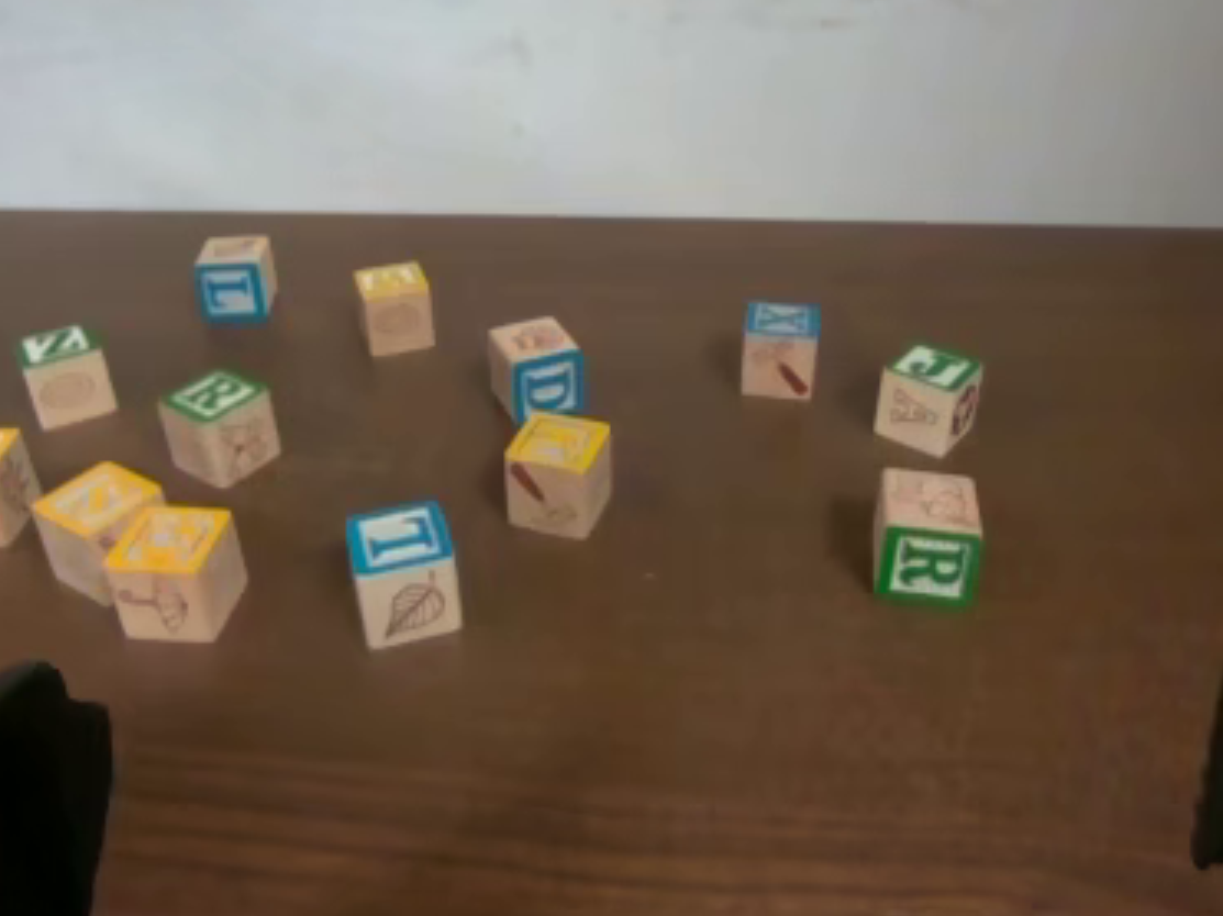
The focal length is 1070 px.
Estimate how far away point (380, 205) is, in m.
0.641
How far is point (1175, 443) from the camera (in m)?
0.426
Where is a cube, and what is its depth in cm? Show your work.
Pixel: (400, 551)
Endpoints: (392, 508), (418, 640)
Apparent size = sqrt((418 - 392)^2 + (640 - 508)^2) = 135 px
Actual size: about 4.2 cm
Depth = focal length * actual size / apparent size = 1070 * 4.2 / 135 = 33.3 cm
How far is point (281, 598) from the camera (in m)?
0.355
